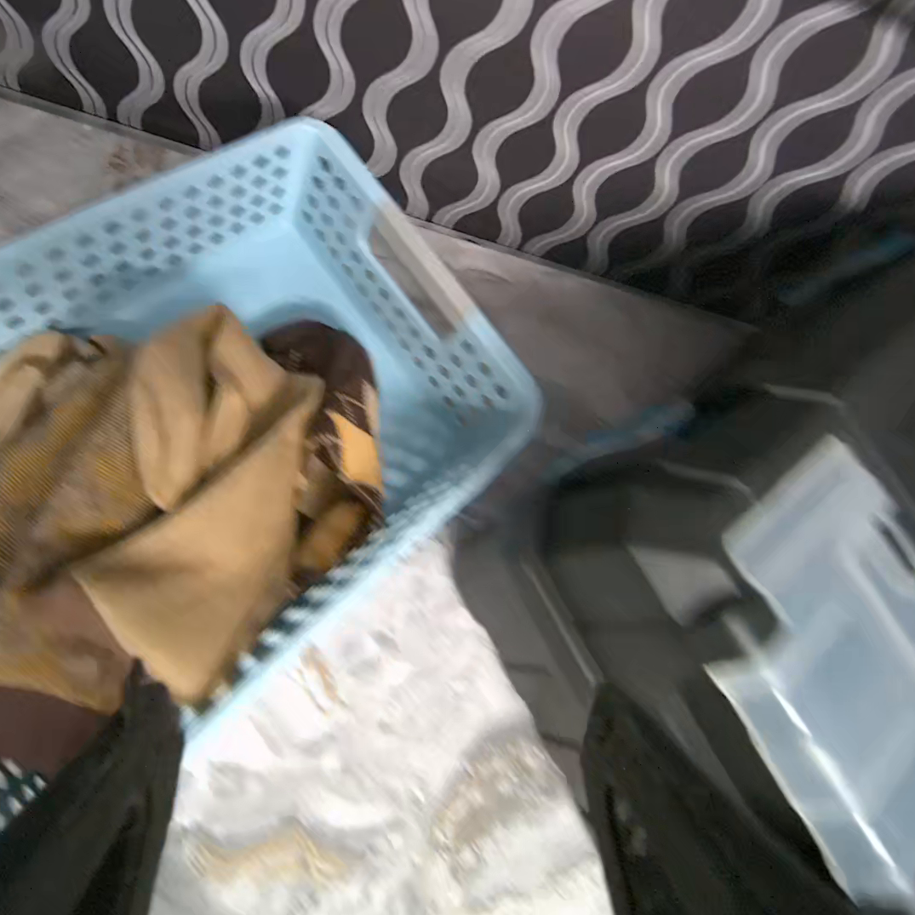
The approach depth from the fingertips to the light blue perforated plastic basket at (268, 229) is about 325 mm.
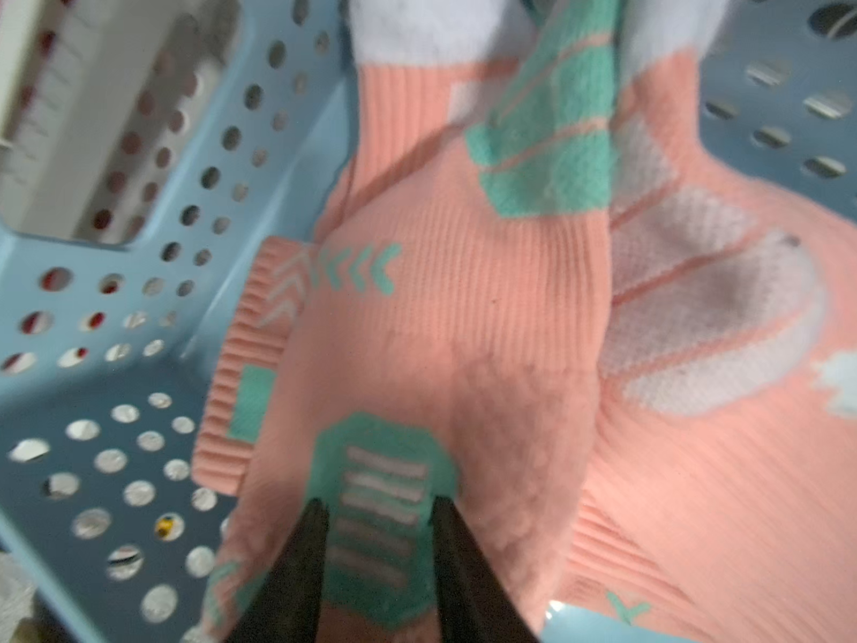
The approach depth from the fingertips to the light blue perforated plastic basket at (14, 382) is about 27 mm.
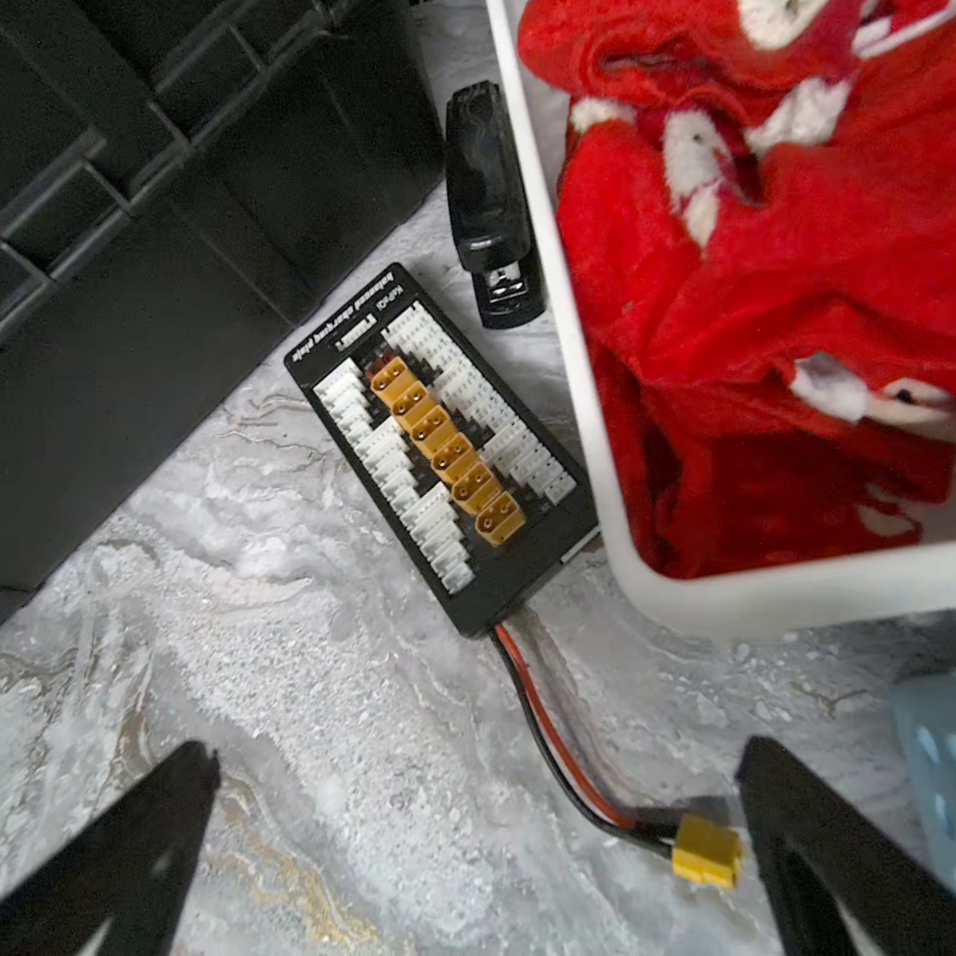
The approach depth from the fingertips to the connector board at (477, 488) is about 106 mm.
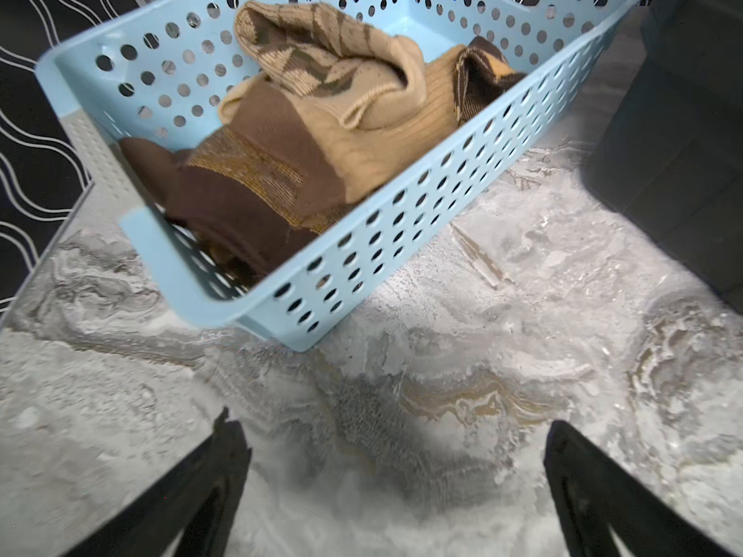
The approach depth from the fingertips to the light-blue basket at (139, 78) is about 171 mm.
